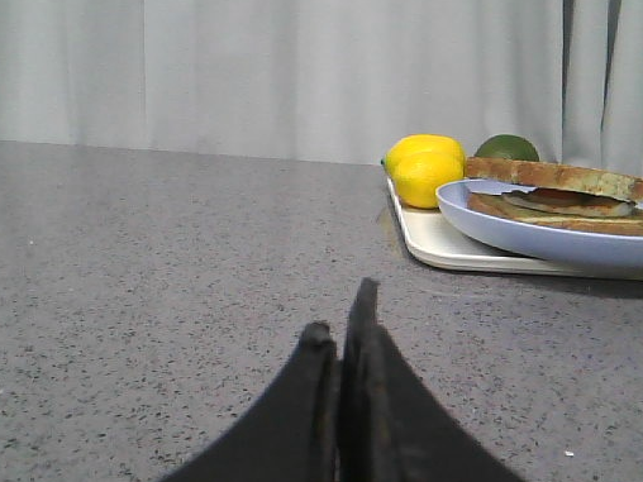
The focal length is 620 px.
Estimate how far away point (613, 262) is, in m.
0.423
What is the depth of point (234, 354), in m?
0.326
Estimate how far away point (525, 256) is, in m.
0.457
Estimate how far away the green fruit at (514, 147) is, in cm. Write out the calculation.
Actual size ≈ 5.7 cm
Opposite edges: (481, 144), (536, 149)
Size in the image = sqrt((536 - 481)^2 + (149 - 144)^2) = 55 px
Distance = focal length * actual size / size in the image = 620 * 5.7 / 55 = 64.3 cm
